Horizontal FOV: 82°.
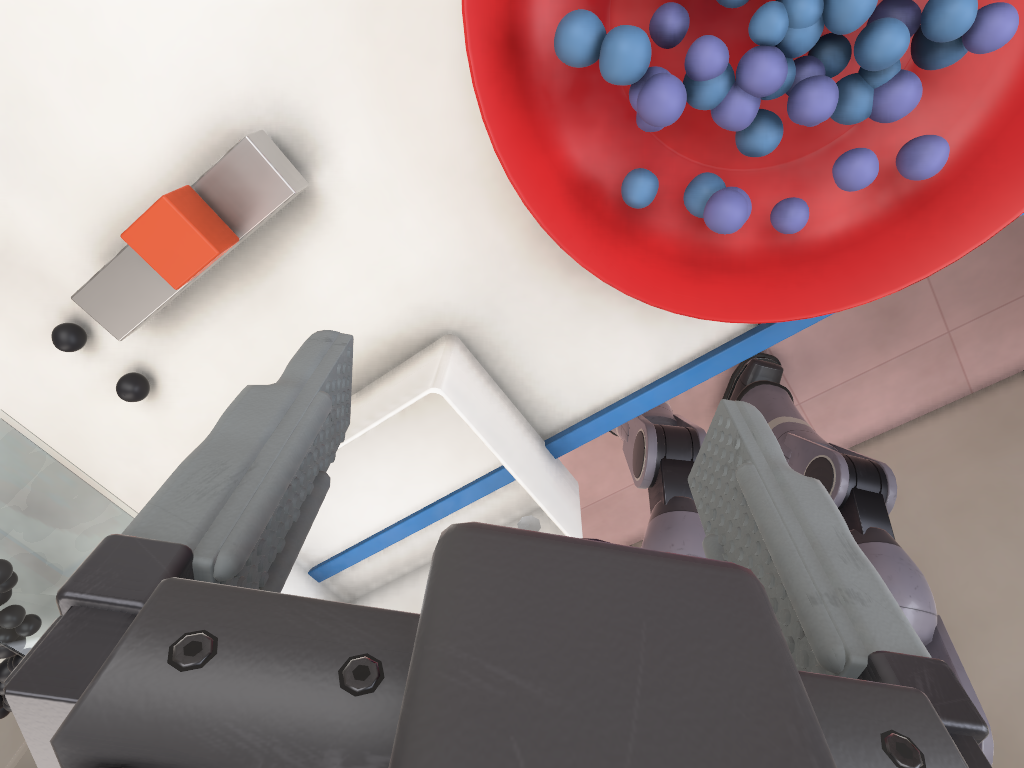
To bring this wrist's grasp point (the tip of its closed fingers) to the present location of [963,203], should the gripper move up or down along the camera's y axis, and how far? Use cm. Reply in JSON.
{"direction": "up", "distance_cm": 13.1}

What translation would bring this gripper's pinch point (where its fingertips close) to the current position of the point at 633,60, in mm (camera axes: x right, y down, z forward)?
(64, -191, 178)

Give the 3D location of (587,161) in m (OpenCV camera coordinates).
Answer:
(0.056, -0.164, 0.437)

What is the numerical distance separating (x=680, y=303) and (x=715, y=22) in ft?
0.626

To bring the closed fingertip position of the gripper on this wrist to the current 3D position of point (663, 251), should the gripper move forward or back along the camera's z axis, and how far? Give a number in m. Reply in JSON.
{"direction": "forward", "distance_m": 0.296}

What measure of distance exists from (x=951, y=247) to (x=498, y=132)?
317 mm

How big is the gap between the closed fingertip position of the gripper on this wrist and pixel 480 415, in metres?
0.337

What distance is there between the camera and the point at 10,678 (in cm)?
6.7

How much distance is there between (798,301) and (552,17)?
0.859 ft

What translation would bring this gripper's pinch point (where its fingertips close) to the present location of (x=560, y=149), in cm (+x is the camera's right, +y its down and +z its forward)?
(3.0, -17.6, 26.9)

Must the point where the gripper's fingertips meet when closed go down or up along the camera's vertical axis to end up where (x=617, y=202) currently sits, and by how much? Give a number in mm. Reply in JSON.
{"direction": "up", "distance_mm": 145}

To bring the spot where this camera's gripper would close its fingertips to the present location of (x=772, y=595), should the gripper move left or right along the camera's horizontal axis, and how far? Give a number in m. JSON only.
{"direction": "right", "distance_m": 0.045}

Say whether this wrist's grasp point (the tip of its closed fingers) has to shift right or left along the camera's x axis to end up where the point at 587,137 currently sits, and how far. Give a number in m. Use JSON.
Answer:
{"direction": "right", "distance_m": 0.050}

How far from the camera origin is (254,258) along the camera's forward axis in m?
0.513

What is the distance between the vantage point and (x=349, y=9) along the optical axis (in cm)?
41.6

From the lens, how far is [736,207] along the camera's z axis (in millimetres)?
375

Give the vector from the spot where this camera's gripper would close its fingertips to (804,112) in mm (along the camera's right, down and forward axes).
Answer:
(169, -168, 193)

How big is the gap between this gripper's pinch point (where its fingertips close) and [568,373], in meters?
0.403

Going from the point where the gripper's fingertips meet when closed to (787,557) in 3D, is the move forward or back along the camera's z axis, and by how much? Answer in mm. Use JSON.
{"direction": "back", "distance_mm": 51}

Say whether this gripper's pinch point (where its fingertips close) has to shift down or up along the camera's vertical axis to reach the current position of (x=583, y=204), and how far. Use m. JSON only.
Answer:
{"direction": "up", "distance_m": 0.139}
